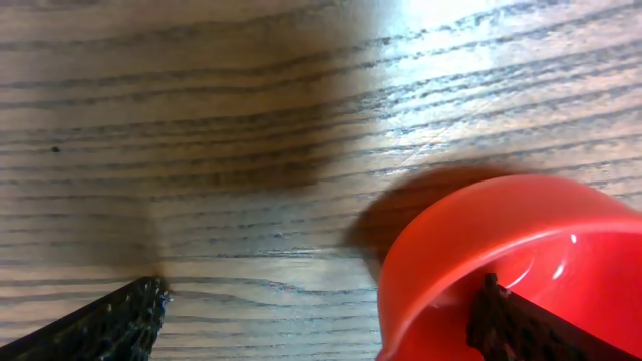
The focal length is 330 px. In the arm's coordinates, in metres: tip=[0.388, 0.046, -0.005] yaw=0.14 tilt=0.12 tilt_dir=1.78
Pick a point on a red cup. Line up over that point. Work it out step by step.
Red cup: at (534, 229)
Where the gripper would land: (318, 288)
Offset right in the image ≈ 0.044 m
Offset up in the image ≈ 0.033 m
Image right, in the arm's axes = (cos(yaw), sin(yaw)) = (cos(0.14), sin(0.14)) = (0.990, 0.140)
Image up, in the arm's axes = (-sin(yaw), cos(yaw)) = (-0.140, 0.990)
Move = offset right × image right + offset up × image up = 0.044 × (0.990, 0.140) + 0.033 × (-0.140, 0.990) = (0.039, 0.039) m
Target = tip + move = (0.388, 0.046) + (0.039, 0.039) = (0.427, 0.085) m
Distance to move = √(0.039² + 0.039²) = 0.055 m
Lined up before the move (within 0.02 m)? 0.055 ≥ 0.02, so no
